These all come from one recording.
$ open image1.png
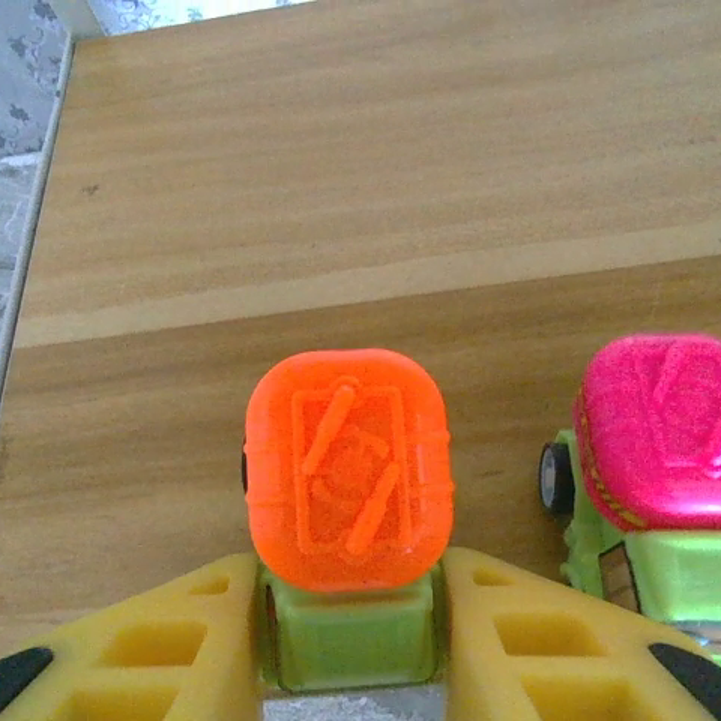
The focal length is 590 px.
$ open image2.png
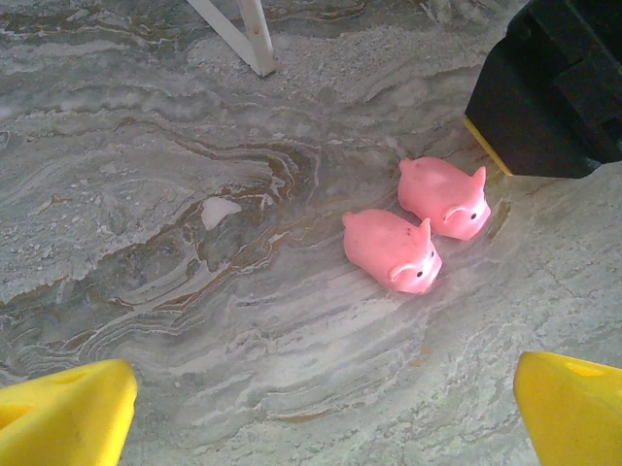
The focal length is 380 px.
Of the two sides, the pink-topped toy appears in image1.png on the right.
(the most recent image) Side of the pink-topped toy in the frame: right.
